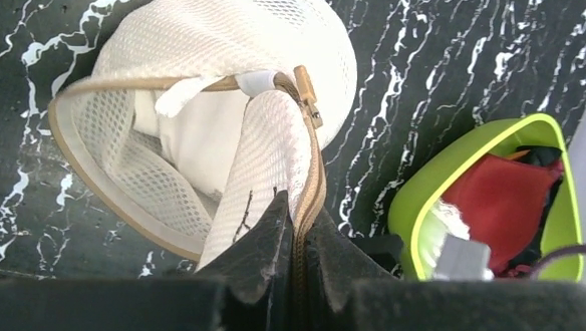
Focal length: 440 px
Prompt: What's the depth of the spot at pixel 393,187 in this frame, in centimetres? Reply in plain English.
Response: Along the camera's viewing axis, the spot at pixel 393,187 is 56 cm out.

